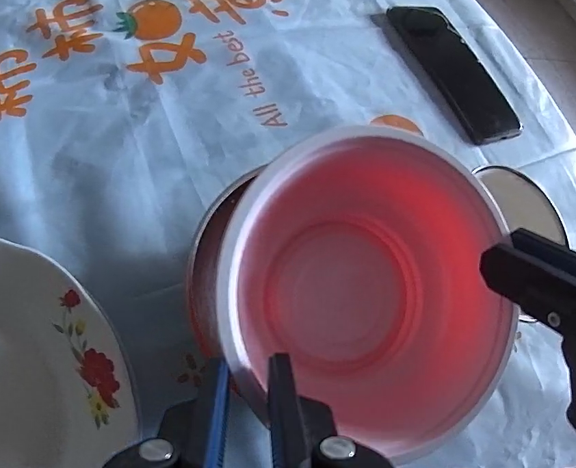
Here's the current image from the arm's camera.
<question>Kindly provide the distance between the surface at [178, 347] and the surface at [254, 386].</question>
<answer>111 millimeters</answer>
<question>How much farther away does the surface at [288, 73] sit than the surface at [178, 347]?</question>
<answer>90 millimeters</answer>
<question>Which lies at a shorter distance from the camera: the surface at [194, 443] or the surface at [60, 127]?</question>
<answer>the surface at [194, 443]</answer>
